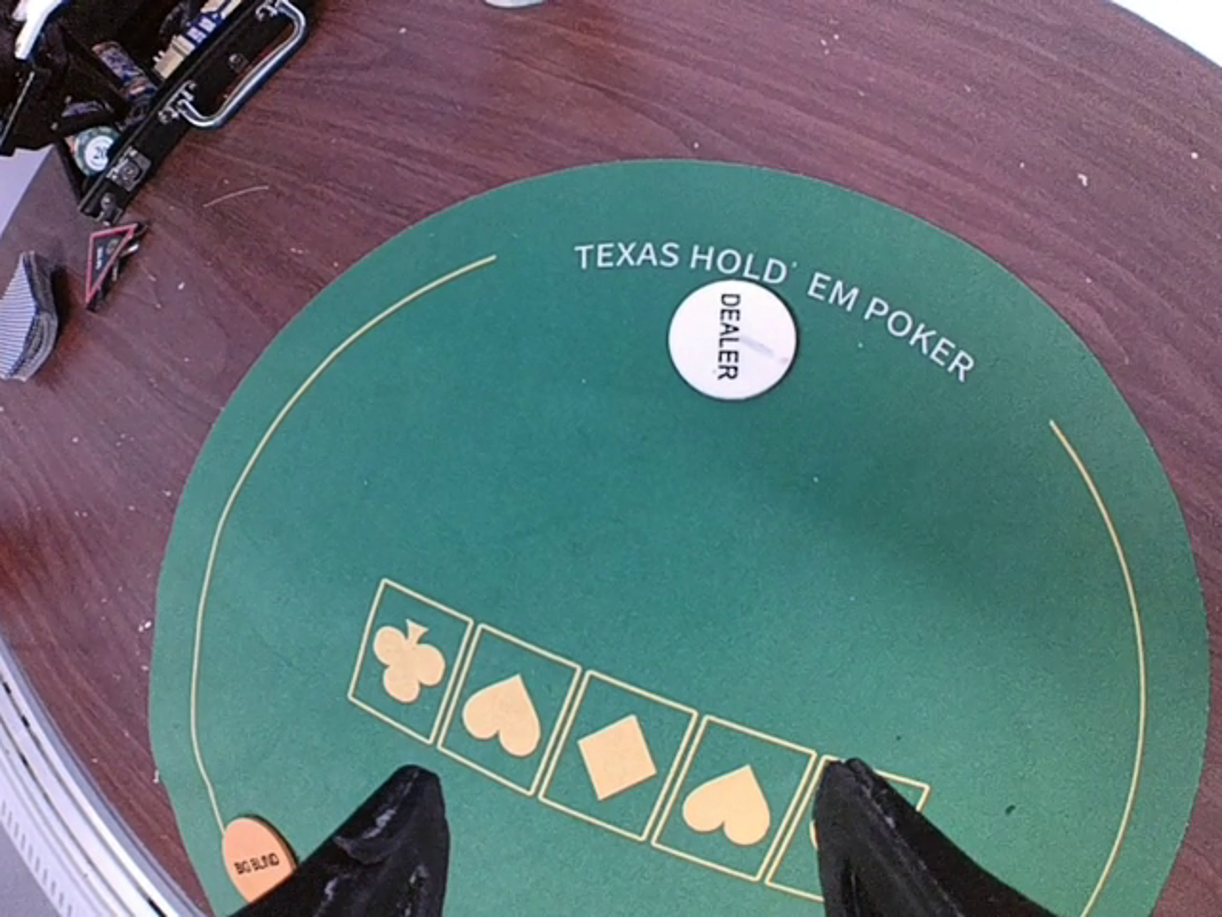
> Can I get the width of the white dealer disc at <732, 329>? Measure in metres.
0.048
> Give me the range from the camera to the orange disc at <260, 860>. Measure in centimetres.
22.9
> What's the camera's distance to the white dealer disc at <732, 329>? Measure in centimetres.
23.7
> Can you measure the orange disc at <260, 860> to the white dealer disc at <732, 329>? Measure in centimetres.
31.5
